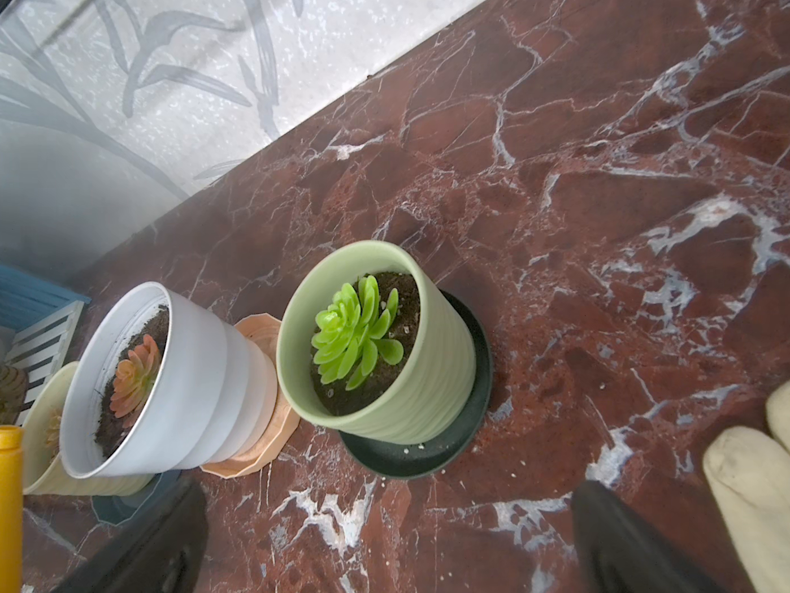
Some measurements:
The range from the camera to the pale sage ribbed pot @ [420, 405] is 20.6 cm.
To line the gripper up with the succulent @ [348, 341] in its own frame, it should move 2.3 cm left and 4.2 cm down.
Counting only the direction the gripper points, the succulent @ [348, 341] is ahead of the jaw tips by 11.8 cm.
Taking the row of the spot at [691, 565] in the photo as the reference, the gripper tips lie above it.
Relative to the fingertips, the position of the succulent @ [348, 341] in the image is higher.
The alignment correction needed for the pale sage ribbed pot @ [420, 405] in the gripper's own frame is 1.7 cm right and 6.2 cm down.
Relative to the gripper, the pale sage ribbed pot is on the right.
